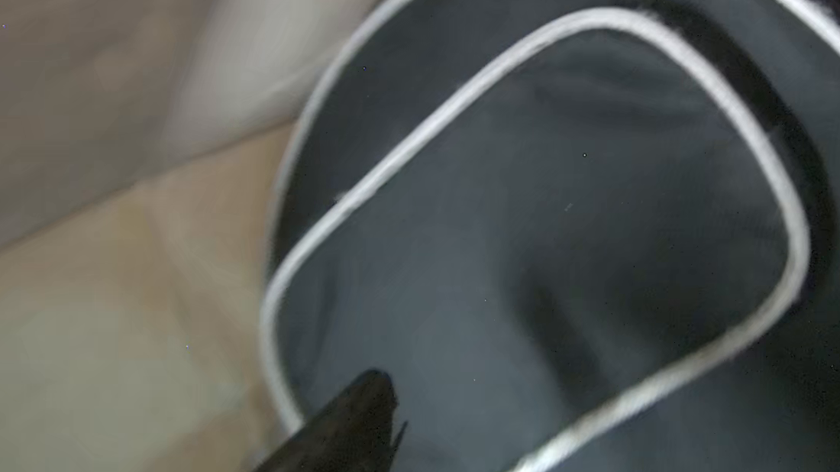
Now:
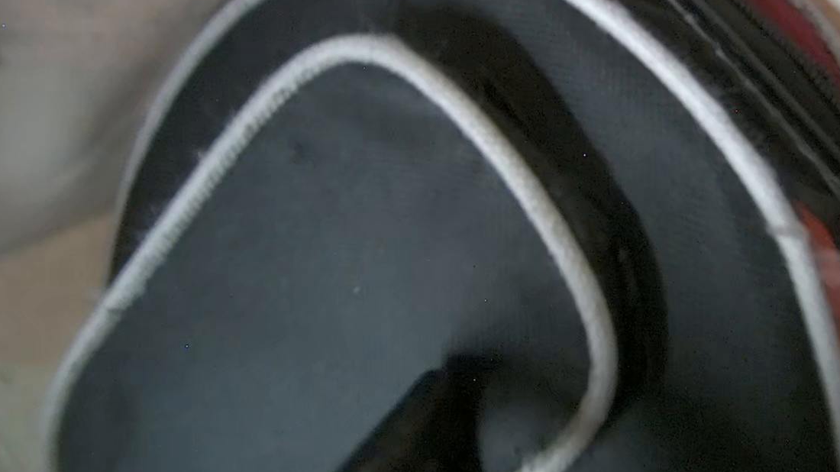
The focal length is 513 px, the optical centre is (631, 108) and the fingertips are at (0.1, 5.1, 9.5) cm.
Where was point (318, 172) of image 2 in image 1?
[551, 109]
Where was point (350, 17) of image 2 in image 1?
out of view
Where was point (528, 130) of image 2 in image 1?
[744, 90]
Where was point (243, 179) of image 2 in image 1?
[480, 109]
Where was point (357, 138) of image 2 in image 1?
[590, 85]
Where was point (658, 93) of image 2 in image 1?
out of view
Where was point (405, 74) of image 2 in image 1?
[660, 42]
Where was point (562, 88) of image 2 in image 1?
[759, 60]
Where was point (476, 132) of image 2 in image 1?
[718, 90]
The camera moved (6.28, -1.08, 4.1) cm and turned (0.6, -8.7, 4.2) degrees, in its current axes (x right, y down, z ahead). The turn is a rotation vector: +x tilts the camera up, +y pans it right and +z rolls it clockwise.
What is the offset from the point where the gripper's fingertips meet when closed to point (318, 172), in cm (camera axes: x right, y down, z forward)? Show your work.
Same point in image 1: (551, 109)
Lens distortion: small
With the camera's turn undone = (551, 109) rotated by (-0.6, 8.7, -4.2) degrees = (630, 117)
Parallax in x = 630 - 318 = 312 px
Pixels from centre = 630 - 631 = -1 px
Depth = (focal length · move right - pixels from centre · move ahead) / parallax = (513 · 6.28 - (-1) · 4.1) / 312 = (3221.64 - (-4.1)) / 312 = 3225.74 / 312 = 10.3 cm
Right of the camera = (x - centre x) · depth / focal length = (318 - 631) · 10.3 / 513 = -6.3 cm
Down from the camera = (y - centre y) · depth / focal length = (172 - 108) · 10.3 / 513 = 1.3 cm
From the fingertips = (right, down, depth) - fingertips = (-6.3, 1.3, 10.3) - (0.1, 5.1, 9.5) = (-6.4, -3.8, 0.8) cm
Would closing now pinch that exact spot? no
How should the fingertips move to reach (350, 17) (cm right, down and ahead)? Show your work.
Same point in image 1: out of view, so can't triangulate
Depth ≈ 9.9 cm
Right of the camera ≈ -5.4 cm
Down from the camera ≈ -1.6 cm
From the fingertips = (right, down, depth) - fingertips = (-5.4, -1.6, 9.9) - (0.1, 5.1, 9.5) = (-5.5, -6.7, 0.4) cm
Would closing now pinch that exact spot? no
